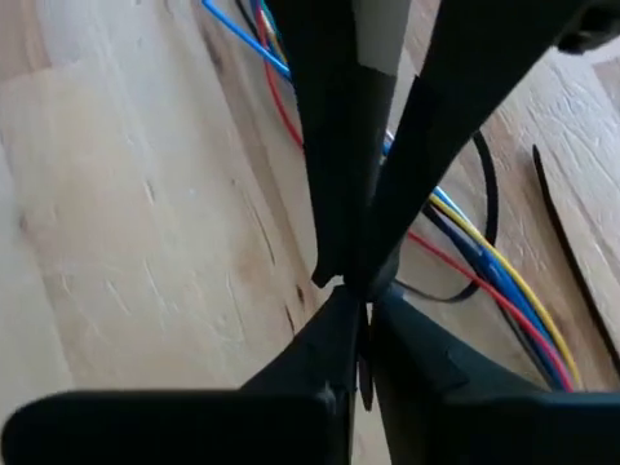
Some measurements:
> Give me the depth of the zipties located at (575, 265). [cm]
Roughly 18.0 cm from the viewpoint.
> Give me the depth of the spot at (70, 309). [cm]
Roughly 16.0 cm from the viewpoint.
> Give me the depth of the spot at (67, 40). [cm]
Roughly 18.2 cm from the viewpoint.
> Give me the depth of the spot at (193, 280). [cm]
Roughly 16.6 cm from the viewpoint.
> Give me the depth of the spot at (514, 310). [cm]
Roughly 17.3 cm from the viewpoint.
> Give me the depth of the spot at (239, 84). [cm]
Roughly 18.5 cm from the viewpoint.
> What is the depth value of the spot at (293, 198), in cm?
Depth: 17.6 cm.
> How far does the spot at (474, 146) lie from the point of view of this shot, in cm?
It's roughly 18.7 cm from the lens.
